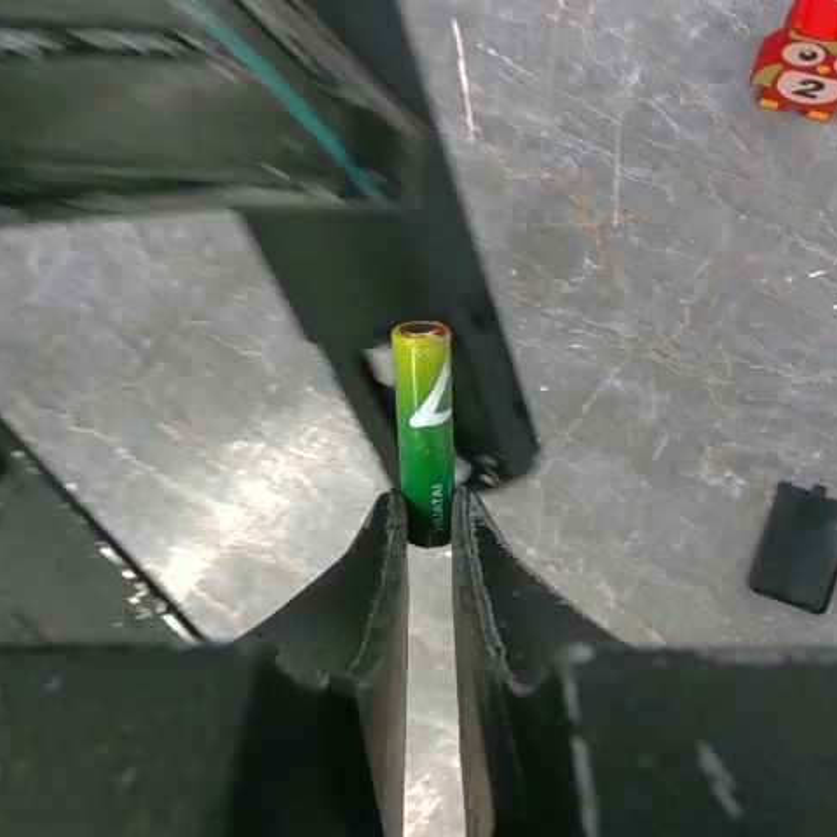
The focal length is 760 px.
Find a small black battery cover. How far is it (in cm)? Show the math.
Position in the image: (804, 544)
Edge pixels: (784, 601), (822, 486)
Apparent span = √((822 − 784)² + (601 − 486)²) = 121 px
Real span ≈ 6.0 cm
Depth = focal length × real span ÷ apparent span = 760 × 6.0 ÷ 121 = 37.7 cm
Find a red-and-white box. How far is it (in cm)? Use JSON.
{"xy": [830, 53], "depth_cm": 32.7}
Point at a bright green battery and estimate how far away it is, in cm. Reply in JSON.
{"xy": [422, 419], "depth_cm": 13.1}
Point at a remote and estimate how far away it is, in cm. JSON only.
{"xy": [445, 297], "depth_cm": 14.3}
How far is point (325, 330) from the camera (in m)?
0.146
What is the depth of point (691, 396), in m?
0.380
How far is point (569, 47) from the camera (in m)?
0.400
